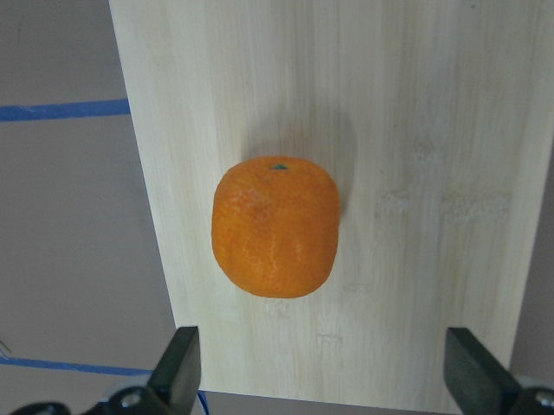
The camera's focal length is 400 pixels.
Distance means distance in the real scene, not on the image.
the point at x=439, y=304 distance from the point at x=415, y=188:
84 mm
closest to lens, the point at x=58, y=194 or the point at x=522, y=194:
The point at x=522, y=194
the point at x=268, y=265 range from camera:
196 mm
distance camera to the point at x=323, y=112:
223 mm
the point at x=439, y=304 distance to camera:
261 mm
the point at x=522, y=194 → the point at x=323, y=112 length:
120 mm
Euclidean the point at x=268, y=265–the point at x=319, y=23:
126 mm
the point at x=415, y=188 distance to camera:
232 mm
